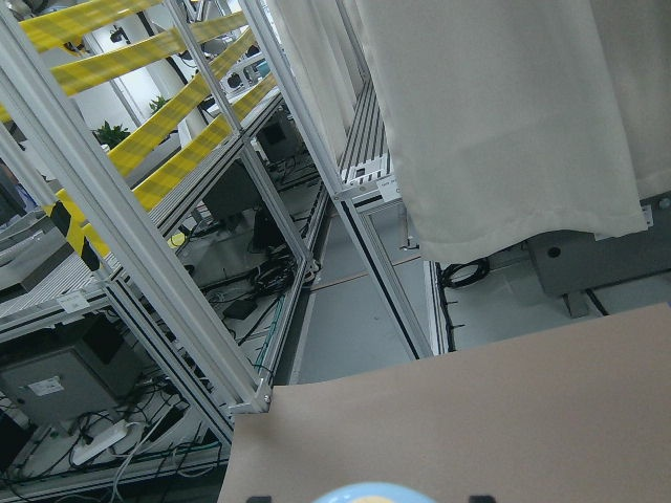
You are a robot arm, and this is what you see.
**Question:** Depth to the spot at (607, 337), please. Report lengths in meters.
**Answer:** 0.396 m

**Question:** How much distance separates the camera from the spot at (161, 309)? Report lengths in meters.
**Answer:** 0.431 m

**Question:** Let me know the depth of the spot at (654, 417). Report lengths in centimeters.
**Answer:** 32.6 cm

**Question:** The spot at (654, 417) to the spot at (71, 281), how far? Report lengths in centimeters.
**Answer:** 138.3 cm

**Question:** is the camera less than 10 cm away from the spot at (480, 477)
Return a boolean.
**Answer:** false

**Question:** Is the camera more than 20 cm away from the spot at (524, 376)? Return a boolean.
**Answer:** true

